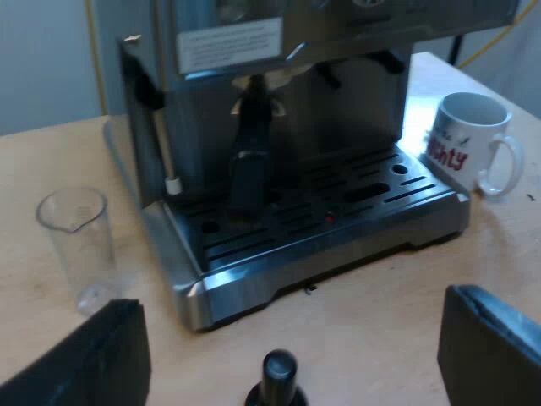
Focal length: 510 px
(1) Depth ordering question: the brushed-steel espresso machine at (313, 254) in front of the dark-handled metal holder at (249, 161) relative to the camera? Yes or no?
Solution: no
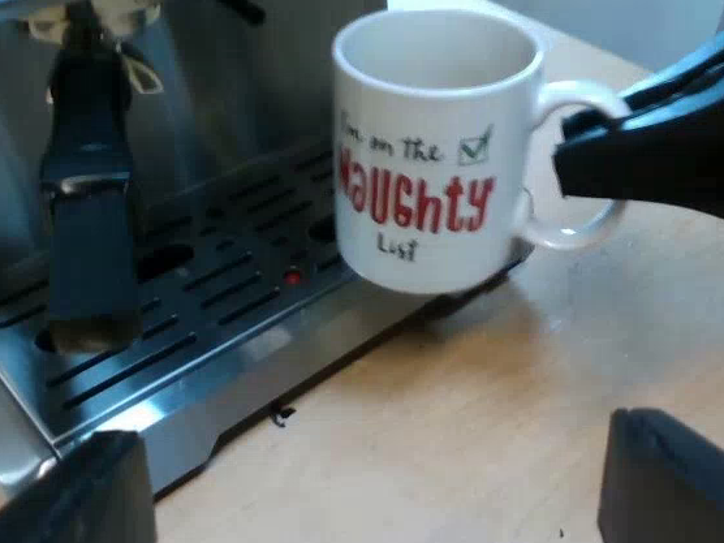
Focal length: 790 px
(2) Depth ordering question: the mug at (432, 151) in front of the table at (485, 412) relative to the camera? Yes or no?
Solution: yes
